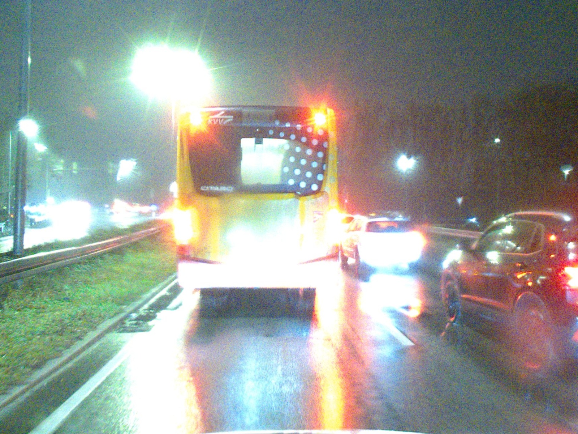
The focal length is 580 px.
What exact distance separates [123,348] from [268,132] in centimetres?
369

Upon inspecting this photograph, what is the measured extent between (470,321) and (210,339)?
375 cm

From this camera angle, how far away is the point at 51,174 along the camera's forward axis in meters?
63.8

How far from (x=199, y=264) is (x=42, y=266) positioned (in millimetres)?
2871

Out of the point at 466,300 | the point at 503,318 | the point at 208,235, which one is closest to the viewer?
the point at 503,318

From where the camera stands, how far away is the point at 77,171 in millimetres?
64245

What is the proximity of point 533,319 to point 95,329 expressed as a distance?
16.8 feet

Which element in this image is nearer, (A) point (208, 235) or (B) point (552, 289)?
(B) point (552, 289)

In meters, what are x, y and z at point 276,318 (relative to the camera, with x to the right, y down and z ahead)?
(-0.18, 1.45, 8.71)

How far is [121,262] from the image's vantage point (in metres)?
15.0

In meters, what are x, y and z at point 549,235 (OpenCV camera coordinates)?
(2.64, 0.18, 5.94)

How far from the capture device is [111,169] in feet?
214

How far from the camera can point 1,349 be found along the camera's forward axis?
20.0ft

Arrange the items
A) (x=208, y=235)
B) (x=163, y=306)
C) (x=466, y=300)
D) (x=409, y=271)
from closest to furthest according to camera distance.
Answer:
(x=466, y=300) → (x=208, y=235) → (x=163, y=306) → (x=409, y=271)

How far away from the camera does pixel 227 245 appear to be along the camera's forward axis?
8722 mm

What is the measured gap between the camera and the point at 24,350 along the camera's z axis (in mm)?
5967

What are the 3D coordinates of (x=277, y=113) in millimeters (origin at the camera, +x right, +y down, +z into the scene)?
(-173, -1483, 8788)

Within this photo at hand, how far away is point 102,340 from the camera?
707 centimetres

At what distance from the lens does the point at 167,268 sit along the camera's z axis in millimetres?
15211

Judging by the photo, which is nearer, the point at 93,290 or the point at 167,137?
the point at 167,137

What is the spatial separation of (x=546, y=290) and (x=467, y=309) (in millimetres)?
2506

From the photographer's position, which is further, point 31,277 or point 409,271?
point 409,271

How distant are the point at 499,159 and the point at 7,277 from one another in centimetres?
3891
